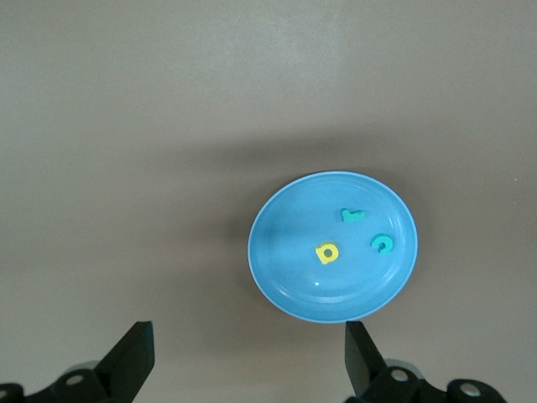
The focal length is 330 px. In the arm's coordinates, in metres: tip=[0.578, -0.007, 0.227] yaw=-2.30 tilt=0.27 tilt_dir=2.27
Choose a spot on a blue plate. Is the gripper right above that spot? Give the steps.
Blue plate: pixel (332, 243)
Going straight down, the gripper lands at: (269, 188)
Gap right in the picture ≈ 0.075 m
Gap up in the picture ≈ -0.068 m
Picture right, in the arm's axes = (cos(yaw), sin(yaw)) = (cos(-2.30), sin(-2.30)) = (-0.666, -0.746)
Picture up, in the arm's axes = (-sin(yaw), cos(yaw)) = (0.746, -0.666)
Move = gap right × picture right + gap up × picture up = 0.075 × (-0.666, -0.746) + (-0.068) × (0.746, -0.666) = (-0.101, -0.011) m
Target = tip + move = (0.578, -0.007) + (-0.101, -0.011) = (0.477, -0.018) m
Distance to move = √((-0.101)² + (-0.011)²) = 0.102 m
Lined up (within 0.02 m)? 0.102 ≥ 0.02, so no
